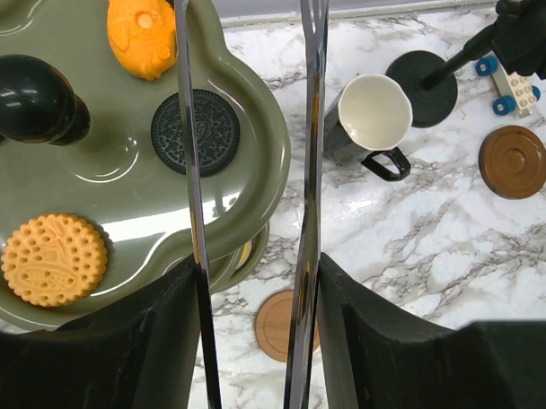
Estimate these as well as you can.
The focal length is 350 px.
(1) Identify whether the orange biscuit is left or right of the gripper in the image.
Solution: Pretty sure it's left.
(2) What's the approach distance from the fingertips to the orange biscuit?
Solution: 1.4cm more.
